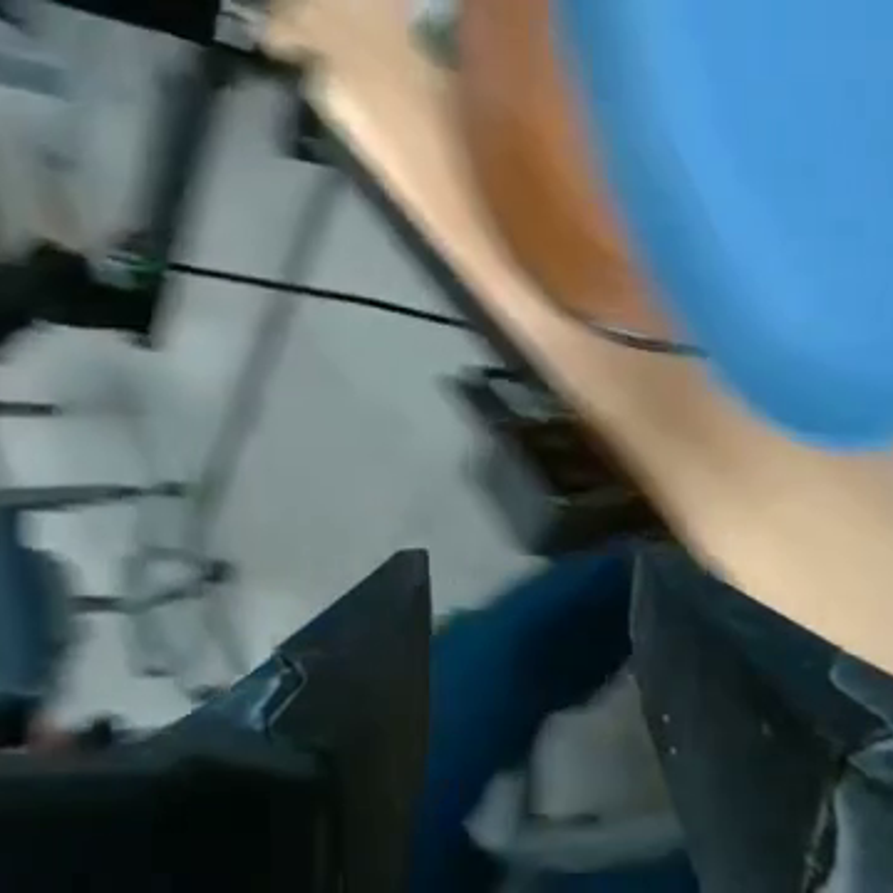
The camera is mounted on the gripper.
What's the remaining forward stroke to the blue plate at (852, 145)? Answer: 115 mm ahead.
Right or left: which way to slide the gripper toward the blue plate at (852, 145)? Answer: My answer: right.
